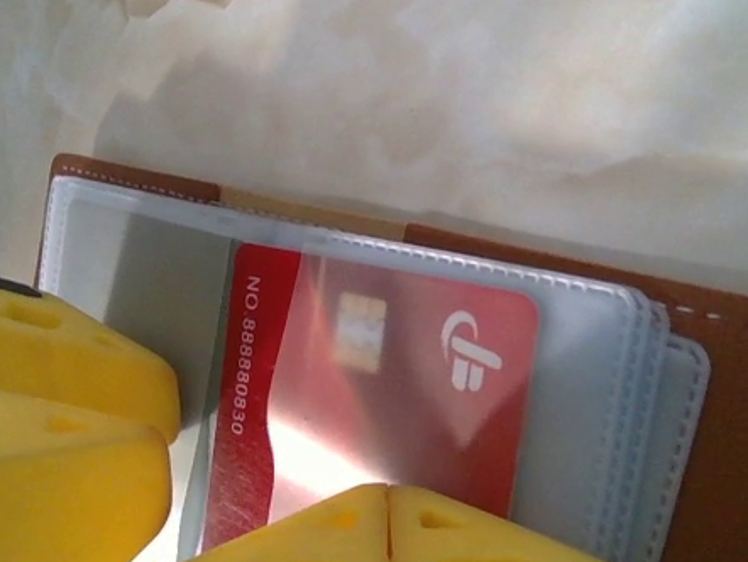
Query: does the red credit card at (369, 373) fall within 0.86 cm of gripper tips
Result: no
